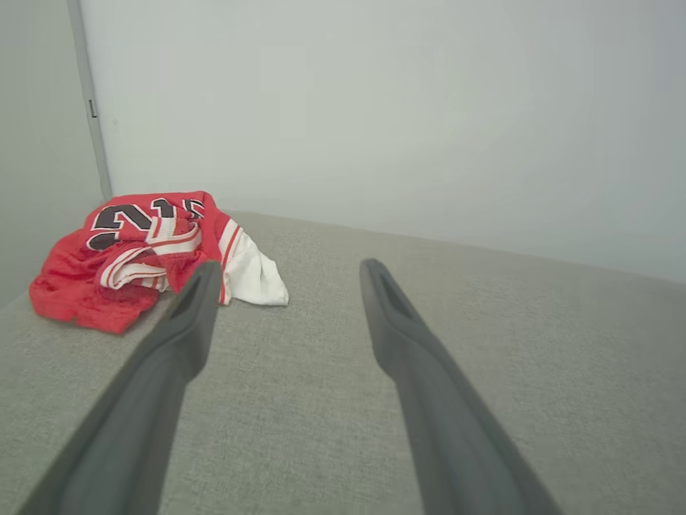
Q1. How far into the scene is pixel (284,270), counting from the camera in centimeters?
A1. 38.5

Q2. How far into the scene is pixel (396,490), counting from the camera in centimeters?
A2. 20.8

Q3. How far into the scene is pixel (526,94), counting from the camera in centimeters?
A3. 60.7

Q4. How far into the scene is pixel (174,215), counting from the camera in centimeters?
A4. 34.9

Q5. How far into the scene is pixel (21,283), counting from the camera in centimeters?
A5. 56.3

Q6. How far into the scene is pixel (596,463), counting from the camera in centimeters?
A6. 24.0

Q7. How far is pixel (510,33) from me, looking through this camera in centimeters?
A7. 57.0

